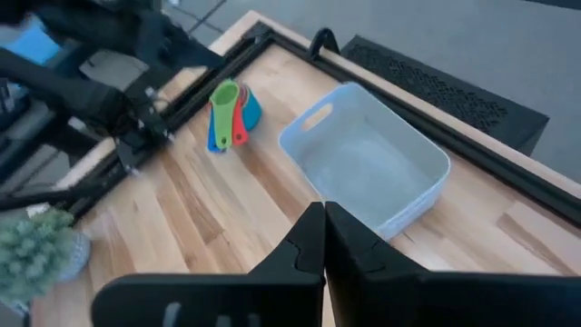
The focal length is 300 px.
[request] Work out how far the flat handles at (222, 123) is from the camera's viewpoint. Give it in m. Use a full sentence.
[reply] From where the picture was taken, the flat handles at (222, 123) is about 0.498 metres away.
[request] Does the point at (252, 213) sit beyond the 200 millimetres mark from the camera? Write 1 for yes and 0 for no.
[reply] 1
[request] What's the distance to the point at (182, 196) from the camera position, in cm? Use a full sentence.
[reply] Measured from the camera, the point at (182, 196) is 54.5 centimetres away.
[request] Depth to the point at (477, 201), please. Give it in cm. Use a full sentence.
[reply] Relative to the camera, the point at (477, 201) sits at a depth of 35.5 centimetres.
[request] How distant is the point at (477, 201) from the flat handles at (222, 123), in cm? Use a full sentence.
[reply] The 3D distance between the flat handles at (222, 123) and the point at (477, 201) comes to 38.8 centimetres.
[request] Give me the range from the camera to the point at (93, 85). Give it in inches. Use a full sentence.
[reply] The distance from the camera to the point at (93, 85) is 21.5 inches.
